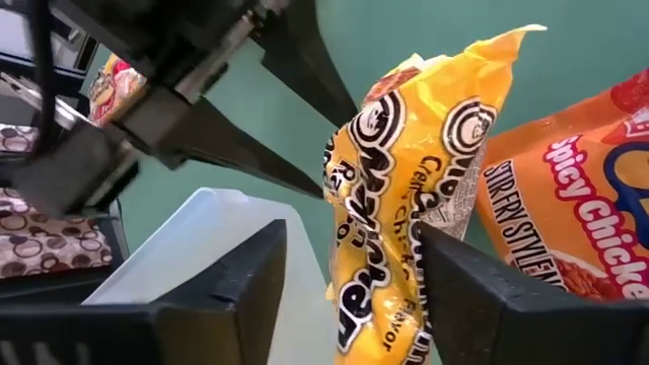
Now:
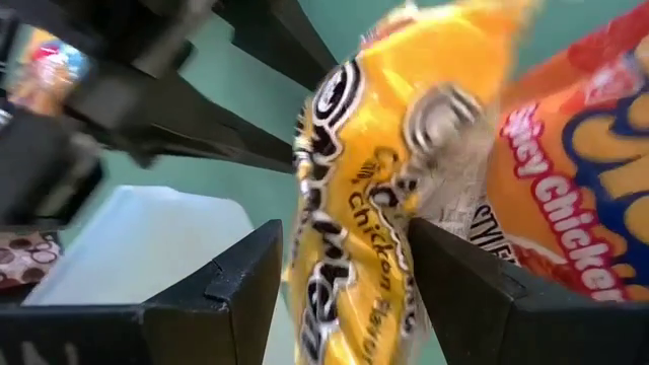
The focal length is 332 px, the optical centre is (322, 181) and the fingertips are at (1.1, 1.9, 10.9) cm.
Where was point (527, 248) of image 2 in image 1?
[569, 262]
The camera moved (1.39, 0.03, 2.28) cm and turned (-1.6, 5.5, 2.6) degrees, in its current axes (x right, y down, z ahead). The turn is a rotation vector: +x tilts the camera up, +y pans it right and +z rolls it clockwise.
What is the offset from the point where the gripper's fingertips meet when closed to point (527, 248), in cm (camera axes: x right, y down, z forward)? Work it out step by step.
Match in image 1: (569, 262)
Lens distortion: small, but the shift is too small to rely on once the turn is undone
Estimated depth ≈ 9.6 cm
Right of the camera = (x - centre x) · depth / focal length = (527 - 322) · 9.6 / 332 = 5.9 cm
Down from the camera = (y - centre y) · depth / focal length = (248 - 181) · 9.6 / 332 = 1.9 cm
From the fingertips = (right, down, depth) - fingertips = (5.9, 1.9, 9.6) - (1.1, 1.9, 10.9) = (4.8, 0.0, -1.3) cm
Between the fingers? maybe
